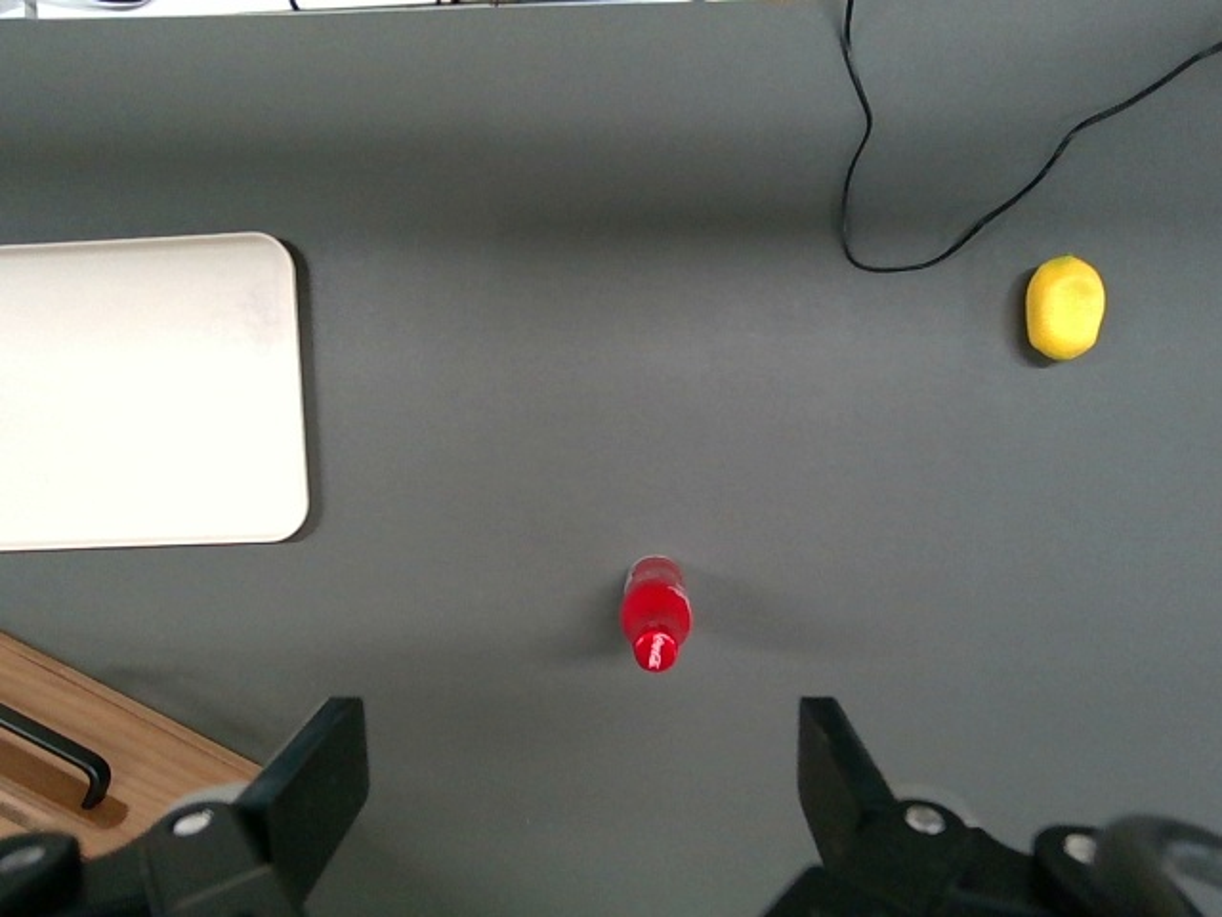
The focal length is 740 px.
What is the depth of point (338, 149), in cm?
62.8
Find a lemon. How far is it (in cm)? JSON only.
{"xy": [1066, 308], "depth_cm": 57.7}
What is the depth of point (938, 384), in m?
0.622
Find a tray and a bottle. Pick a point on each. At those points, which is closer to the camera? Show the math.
Tray: at (142, 394), depth ≈ 64.6 cm
Bottle: at (655, 616), depth ≈ 48.5 cm
Comparison: 48.5 < 64.6
Closer: bottle
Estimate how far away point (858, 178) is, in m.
0.615
